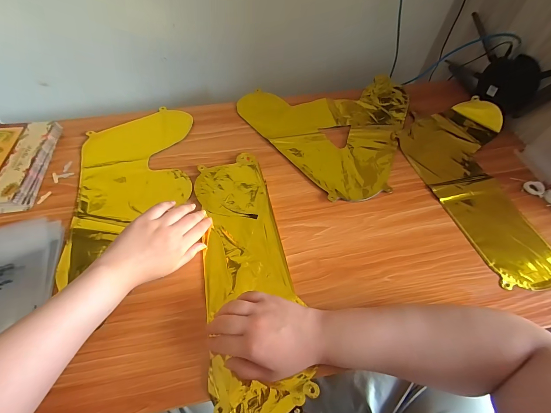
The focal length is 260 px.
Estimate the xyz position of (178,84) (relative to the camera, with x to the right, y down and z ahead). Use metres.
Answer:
(-0.271, -0.340, 0.732)

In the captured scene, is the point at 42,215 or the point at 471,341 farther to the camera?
the point at 42,215

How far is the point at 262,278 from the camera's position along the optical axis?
38.5 cm

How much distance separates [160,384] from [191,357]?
0.146 feet

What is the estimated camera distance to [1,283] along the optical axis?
380mm

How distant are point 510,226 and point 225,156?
1.689 ft

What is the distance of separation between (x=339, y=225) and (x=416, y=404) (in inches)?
12.80

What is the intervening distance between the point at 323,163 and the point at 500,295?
33.8 cm

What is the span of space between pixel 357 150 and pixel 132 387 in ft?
1.687

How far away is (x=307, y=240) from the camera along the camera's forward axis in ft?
1.386

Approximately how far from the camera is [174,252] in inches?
14.33

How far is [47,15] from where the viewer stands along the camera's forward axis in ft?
1.997

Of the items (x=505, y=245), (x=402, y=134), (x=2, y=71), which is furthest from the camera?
(x=2, y=71)

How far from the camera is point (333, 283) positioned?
15.14 inches

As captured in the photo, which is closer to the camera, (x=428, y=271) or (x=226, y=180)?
(x=428, y=271)

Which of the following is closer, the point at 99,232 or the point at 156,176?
the point at 99,232

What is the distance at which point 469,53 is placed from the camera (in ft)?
2.014

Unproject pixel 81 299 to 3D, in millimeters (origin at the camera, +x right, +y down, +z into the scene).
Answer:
(-215, 103, 292)

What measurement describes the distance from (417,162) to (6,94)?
3.279 feet

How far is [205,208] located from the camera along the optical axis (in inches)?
17.71

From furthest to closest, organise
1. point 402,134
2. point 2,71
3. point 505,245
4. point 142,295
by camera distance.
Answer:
point 2,71
point 402,134
point 505,245
point 142,295

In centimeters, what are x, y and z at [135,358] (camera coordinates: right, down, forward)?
(-17.7, 19.2, 33.2)

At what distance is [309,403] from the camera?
49.4 cm
